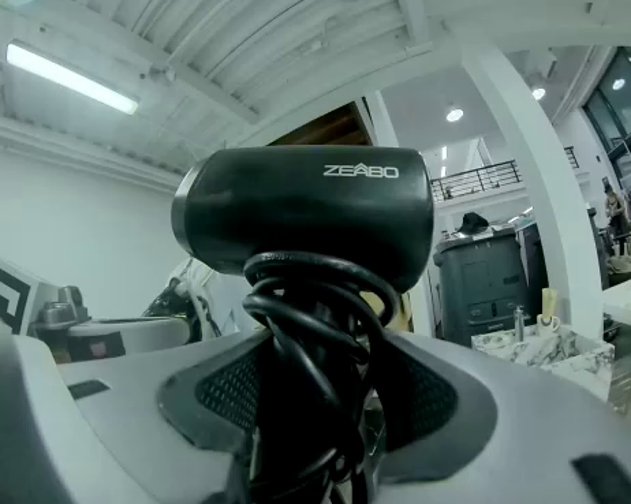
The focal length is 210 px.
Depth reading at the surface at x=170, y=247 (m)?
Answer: 2.25 m
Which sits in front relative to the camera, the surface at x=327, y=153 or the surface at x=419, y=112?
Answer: The surface at x=327, y=153
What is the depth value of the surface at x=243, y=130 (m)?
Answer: 1.75 m
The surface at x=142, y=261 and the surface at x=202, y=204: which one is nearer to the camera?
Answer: The surface at x=202, y=204
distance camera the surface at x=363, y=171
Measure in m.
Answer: 0.09 m
